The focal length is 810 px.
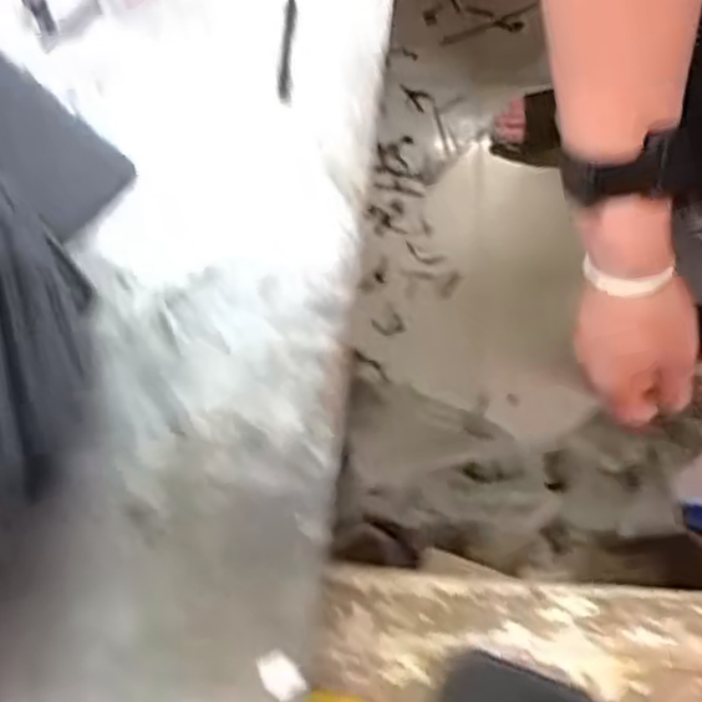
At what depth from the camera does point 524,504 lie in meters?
0.89

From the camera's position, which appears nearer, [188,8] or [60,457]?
[60,457]

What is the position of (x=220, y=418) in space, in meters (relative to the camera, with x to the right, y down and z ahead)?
(-0.054, 0.026, 0.367)

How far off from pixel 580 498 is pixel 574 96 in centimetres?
63.5

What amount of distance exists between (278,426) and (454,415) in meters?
0.73

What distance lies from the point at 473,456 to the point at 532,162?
1.358 feet

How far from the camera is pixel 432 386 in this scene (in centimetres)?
112.0

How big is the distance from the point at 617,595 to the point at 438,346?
2.273 feet

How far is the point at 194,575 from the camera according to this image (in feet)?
1.18

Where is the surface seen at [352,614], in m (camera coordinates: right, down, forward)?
(0.004, 0.130, 0.443)

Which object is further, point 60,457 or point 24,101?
point 24,101

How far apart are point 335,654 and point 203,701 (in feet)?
0.27

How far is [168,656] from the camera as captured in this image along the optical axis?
0.36 m

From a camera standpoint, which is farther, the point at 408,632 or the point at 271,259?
the point at 408,632

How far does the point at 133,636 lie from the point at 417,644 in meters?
0.14

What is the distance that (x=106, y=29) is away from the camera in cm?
38.0

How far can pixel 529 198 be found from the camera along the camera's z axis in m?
1.11

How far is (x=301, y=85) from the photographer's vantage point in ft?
1.22

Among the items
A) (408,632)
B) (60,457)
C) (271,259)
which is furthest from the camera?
(408,632)

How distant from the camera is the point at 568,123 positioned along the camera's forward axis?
351 millimetres

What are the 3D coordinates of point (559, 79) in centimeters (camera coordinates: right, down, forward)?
(9.3, -12.1, 33.8)

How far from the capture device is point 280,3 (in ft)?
1.21

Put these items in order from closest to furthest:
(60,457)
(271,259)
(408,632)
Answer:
(60,457) → (271,259) → (408,632)
